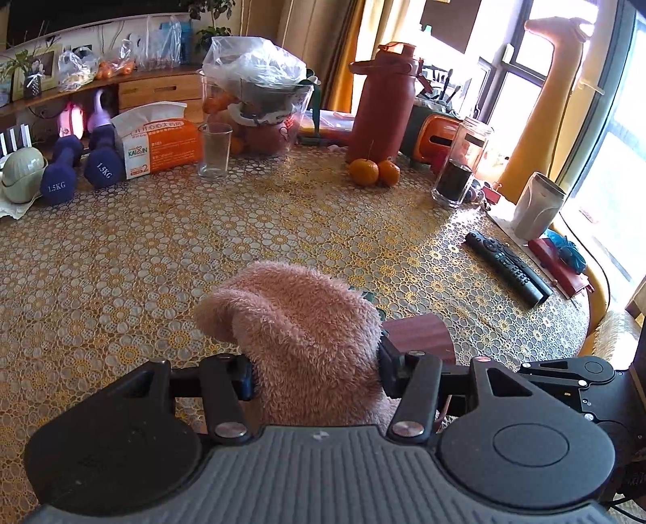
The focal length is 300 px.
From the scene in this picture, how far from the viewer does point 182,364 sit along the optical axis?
221mm

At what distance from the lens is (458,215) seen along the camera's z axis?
0.530 metres

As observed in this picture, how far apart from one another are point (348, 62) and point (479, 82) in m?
1.595

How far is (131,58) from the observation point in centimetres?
108.5

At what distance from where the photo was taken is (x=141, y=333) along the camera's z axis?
0.755 feet

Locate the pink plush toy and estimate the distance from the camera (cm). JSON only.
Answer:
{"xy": [307, 335], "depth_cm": 11.3}

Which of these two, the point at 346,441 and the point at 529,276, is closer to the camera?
the point at 346,441

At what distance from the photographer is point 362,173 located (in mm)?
500

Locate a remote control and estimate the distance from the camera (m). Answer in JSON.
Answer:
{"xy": [507, 266], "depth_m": 0.406}

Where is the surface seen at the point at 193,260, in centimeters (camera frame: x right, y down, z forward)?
(-13.7, -1.0, 30.8)

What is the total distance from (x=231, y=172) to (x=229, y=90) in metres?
0.145

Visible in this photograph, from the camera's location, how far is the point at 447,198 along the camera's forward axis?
53.3 cm

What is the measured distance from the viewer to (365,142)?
53.0 cm

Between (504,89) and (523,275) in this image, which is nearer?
(523,275)

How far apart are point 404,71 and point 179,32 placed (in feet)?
4.905

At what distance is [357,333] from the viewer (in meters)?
0.115

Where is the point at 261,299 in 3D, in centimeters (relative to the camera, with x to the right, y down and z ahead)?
(-2.5, 1.3, 12.5)

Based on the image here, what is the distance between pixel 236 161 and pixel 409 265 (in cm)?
34.1

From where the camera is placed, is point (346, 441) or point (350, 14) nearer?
point (346, 441)
